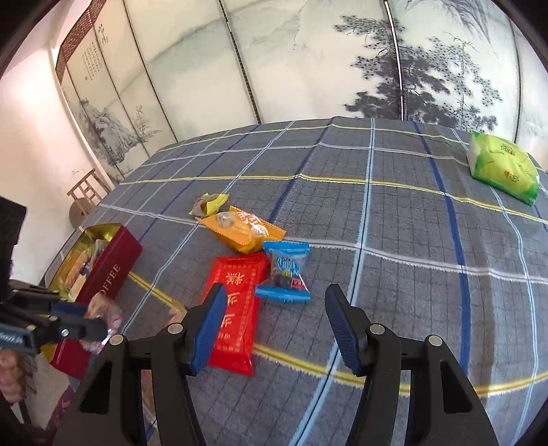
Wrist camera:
1. Which has the larger depth value, the blue candy or the point at <147, 111>?
point at <147, 111>
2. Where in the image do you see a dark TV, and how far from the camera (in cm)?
not in view
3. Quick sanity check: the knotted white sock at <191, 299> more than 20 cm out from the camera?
no knotted white sock visible
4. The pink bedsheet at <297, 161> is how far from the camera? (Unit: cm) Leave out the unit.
pink bedsheet not found
5. Where in the image do you see a yellow candy, and how far from the camera (in cm)?
<209, 203>, 25.9 cm
6. What is the depth value of the orange packet at <240, 230>? (Unit: cm) Leave out the unit.
18.5
